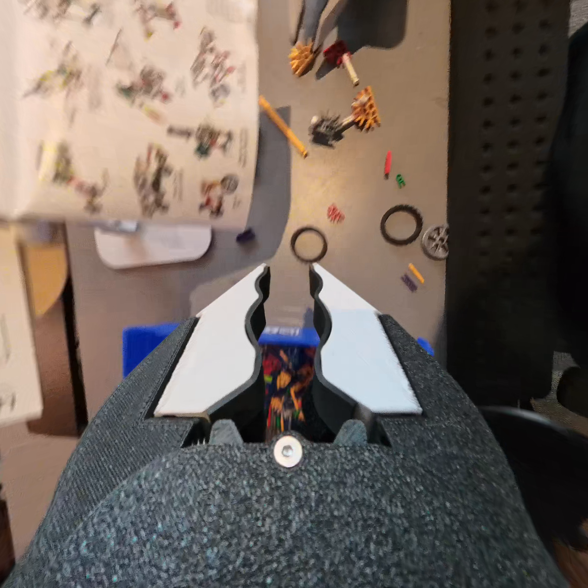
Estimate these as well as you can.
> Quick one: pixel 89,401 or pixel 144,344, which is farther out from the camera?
pixel 89,401
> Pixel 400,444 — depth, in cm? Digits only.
5.6
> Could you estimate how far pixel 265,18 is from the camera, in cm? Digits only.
28.5
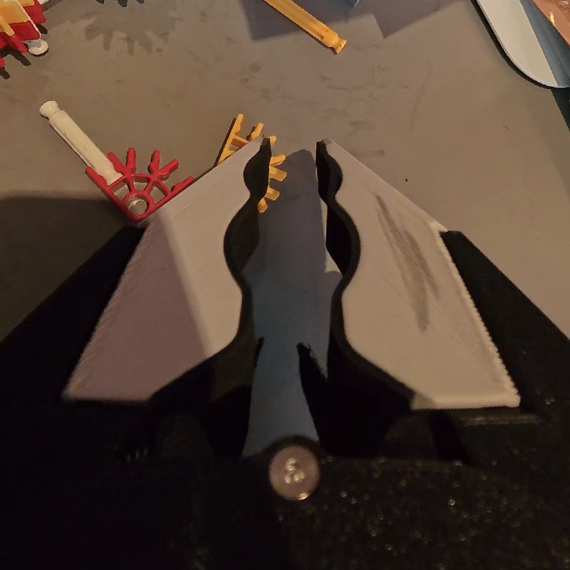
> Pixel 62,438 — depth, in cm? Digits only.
6.5
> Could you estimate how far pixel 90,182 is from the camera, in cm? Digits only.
13.9
